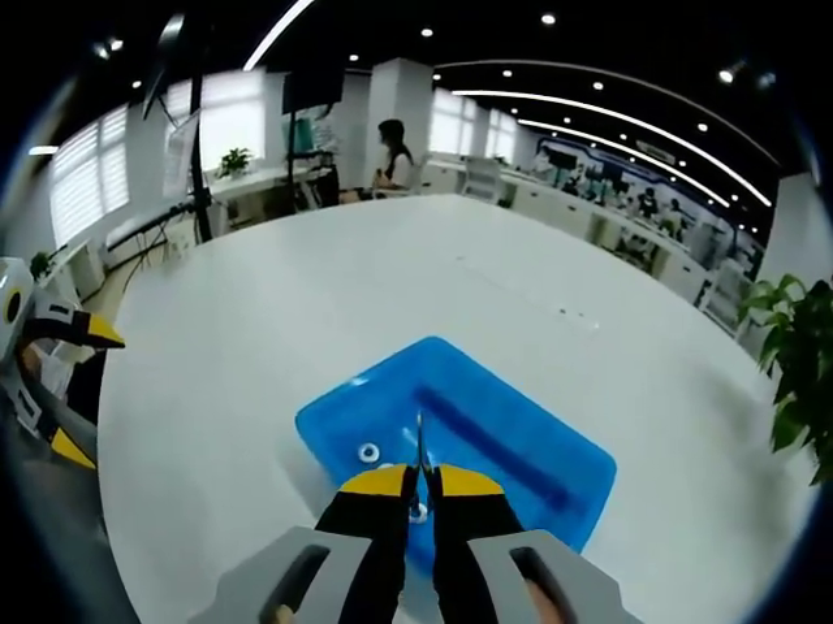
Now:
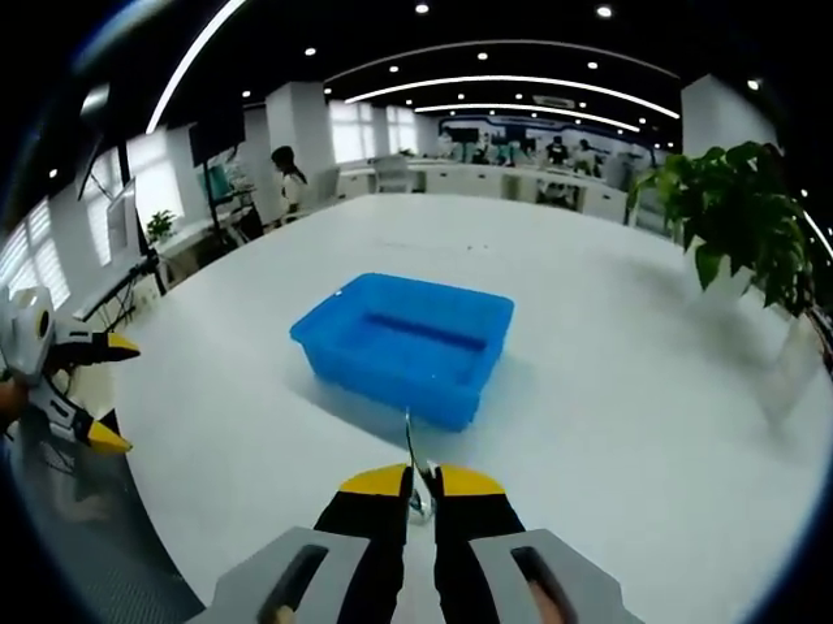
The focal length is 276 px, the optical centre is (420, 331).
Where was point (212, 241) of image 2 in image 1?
[284, 192]
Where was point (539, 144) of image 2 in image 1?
[631, 191]
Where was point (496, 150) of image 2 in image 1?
[588, 183]
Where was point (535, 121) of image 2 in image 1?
[632, 166]
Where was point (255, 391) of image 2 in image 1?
[245, 441]
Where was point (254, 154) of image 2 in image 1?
[347, 118]
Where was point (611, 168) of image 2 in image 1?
[695, 237]
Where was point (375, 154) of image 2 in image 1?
[470, 152]
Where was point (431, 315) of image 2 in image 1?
[502, 422]
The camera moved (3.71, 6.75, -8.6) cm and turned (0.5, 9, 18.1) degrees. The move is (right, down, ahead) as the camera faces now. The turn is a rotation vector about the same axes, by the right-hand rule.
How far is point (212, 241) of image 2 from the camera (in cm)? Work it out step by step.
In image 1: (284, 192)
Lens distortion: too large to triangulate
Estimated depth ≈ 181.2 cm
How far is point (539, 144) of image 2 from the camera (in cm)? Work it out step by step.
In image 1: (631, 191)
Lens distortion: too large to triangulate
Estimated depth ≈ 416.3 cm
